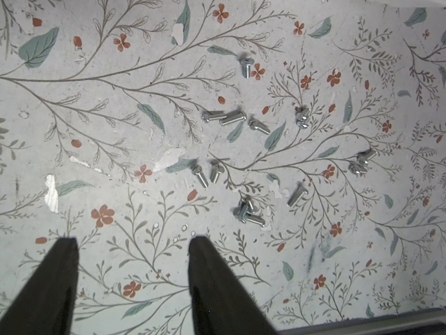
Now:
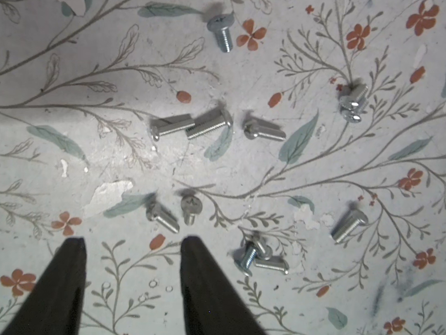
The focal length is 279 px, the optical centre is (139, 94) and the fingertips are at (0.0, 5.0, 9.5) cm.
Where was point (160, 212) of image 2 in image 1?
[199, 173]
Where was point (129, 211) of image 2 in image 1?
[180, 169]
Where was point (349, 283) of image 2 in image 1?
[295, 243]
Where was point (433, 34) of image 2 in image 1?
[338, 87]
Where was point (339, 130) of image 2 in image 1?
[295, 134]
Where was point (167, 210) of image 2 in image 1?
[202, 172]
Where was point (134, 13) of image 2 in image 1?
[205, 49]
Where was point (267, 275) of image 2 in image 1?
[251, 229]
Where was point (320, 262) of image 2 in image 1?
[280, 223]
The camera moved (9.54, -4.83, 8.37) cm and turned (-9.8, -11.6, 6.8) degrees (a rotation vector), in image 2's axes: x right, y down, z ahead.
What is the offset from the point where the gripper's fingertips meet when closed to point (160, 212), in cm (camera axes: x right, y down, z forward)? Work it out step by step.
Same point in image 1: (199, 173)
Lens distortion: small
Without the rotation = (199, 173) rotated by (9.8, 11.6, -6.8) degrees = (265, 116)
Parallax in x = 265 - 160 = 105 px
Pixels from centre = 265 - 139 = 126 px
Depth = (focal length · move right - pixels from centre · move ahead) / parallax = (279 · 9.54 - 126 · 8.37) / 105 = (2661.66 - 1054.62) / 105 = 1607.04 / 105 = 15.3 cm
Right of the camera ≈ 1.1 cm
Down from the camera ≈ 6.0 cm
From the fingertips = (right, down, depth) - fingertips = (1.1, 6.0, 15.3) - (0.0, 5.0, 9.5) = (1.1, 1.0, 5.8) cm
Between the fingers? no
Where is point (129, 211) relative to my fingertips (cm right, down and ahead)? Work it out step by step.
Same point in image 1: (180, 169)
Lens distortion: small
Without the rotation = (180, 169) rotated by (9.8, 11.6, -6.8) degrees = (244, 113)
Parallax in x = 244 - 129 = 115 px
Pixels from centre = 244 - 139 = 105 px
Depth = (focal length · move right - pixels from centre · move ahead) / parallax = (279 · 9.54 - 105 · 8.37) / 115 = (2661.66 - 878.85) / 115 = 1782.81 / 115 = 15.5 cm
Right of the camera ≈ -0.5 cm
Down from the camera ≈ 6.0 cm
From the fingertips = (right, down, depth) - fingertips = (-0.5, 6.0, 15.5) - (0.0, 5.0, 9.5) = (-0.5, 1.0, 6.0) cm
Between the fingers? no
